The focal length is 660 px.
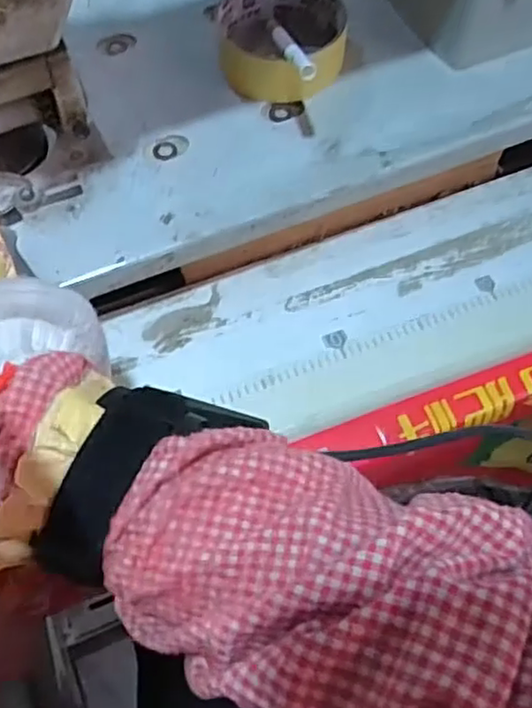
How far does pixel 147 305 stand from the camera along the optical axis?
0.402 metres

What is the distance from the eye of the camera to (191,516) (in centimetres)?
20.5

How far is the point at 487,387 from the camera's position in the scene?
0.375 m

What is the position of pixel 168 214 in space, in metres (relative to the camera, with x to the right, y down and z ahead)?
(-0.055, -0.079, 0.369)

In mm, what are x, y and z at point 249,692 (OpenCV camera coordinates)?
(-5, 92, 182)

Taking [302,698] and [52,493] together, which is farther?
[52,493]

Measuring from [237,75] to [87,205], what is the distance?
0.126 m

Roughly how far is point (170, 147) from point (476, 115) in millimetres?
186

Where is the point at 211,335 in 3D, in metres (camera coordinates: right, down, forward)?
(-0.032, -0.011, 0.392)

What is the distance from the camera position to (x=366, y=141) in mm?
392

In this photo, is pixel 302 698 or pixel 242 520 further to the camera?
pixel 242 520

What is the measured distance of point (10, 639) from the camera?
1.042 feet

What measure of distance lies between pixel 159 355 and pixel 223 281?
64mm

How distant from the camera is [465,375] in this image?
378 mm

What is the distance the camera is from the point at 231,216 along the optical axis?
1.209 ft

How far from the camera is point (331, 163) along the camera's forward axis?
38.4 cm

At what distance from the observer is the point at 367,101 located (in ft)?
1.332

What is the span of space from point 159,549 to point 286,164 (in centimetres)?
25.2

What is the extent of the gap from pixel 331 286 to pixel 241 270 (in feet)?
0.188

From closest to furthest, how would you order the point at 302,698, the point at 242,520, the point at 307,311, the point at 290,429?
the point at 302,698 → the point at 242,520 → the point at 290,429 → the point at 307,311

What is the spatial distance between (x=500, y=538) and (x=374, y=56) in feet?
1.101

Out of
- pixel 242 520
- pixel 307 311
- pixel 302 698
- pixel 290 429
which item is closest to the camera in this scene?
pixel 302 698

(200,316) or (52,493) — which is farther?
(200,316)
